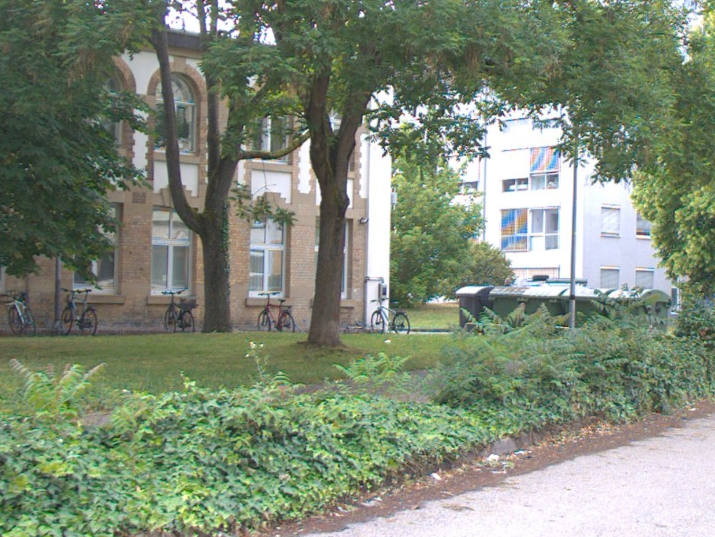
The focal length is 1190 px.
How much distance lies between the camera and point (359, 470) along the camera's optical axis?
7.77 meters

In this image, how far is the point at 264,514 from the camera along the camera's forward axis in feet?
22.0

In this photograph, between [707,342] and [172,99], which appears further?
[172,99]

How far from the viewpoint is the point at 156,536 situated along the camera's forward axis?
6073 mm

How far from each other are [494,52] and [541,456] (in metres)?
4.29

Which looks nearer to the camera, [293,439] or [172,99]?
[293,439]

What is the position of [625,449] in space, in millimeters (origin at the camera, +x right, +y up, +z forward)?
(2459, -1580, 10793)

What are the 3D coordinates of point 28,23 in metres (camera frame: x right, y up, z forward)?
(-3.77, 2.68, 14.03)

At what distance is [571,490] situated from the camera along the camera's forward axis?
8.54 metres

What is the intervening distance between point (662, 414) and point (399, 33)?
17.6 ft

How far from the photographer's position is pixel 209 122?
3309cm

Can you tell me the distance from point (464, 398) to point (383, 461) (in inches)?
109

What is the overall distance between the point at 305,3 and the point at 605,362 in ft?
16.3

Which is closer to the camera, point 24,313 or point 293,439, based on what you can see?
point 293,439

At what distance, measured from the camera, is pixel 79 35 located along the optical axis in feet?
37.7

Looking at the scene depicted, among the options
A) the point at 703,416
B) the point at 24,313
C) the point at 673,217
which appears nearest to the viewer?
the point at 703,416

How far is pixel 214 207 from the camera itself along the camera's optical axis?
26890mm

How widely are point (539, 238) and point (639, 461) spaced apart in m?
53.7

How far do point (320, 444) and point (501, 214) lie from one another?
193 ft

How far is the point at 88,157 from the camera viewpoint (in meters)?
18.1

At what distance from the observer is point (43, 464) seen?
6036 millimetres

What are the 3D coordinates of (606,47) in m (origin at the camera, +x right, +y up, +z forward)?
(2.93, 2.48, 13.86)

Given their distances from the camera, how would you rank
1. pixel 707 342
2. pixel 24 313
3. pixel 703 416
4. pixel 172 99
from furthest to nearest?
pixel 172 99 → pixel 24 313 → pixel 707 342 → pixel 703 416
